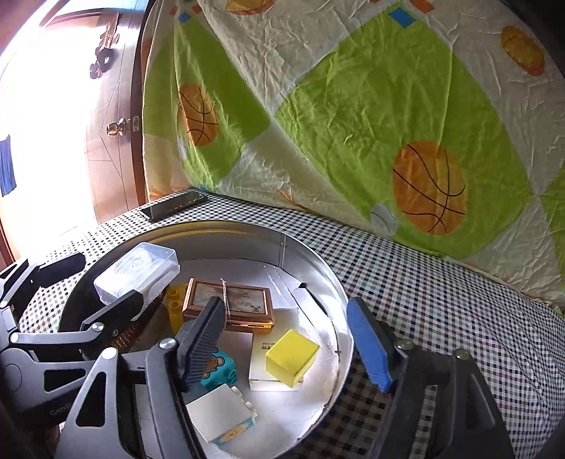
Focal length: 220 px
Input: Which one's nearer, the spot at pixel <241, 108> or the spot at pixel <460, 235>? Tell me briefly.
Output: Should be the spot at pixel <460, 235>.
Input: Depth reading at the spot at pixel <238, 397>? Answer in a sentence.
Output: It's 11.8 cm away.
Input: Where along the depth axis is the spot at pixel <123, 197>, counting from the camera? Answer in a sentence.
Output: It's about 66.7 cm away.
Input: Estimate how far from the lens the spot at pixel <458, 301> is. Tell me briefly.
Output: Maybe 25.6 cm.
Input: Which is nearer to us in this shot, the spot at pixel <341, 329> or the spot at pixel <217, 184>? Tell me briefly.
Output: Closer: the spot at pixel <341, 329>
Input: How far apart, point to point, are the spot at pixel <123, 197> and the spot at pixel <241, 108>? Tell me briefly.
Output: roughly 62.4 cm
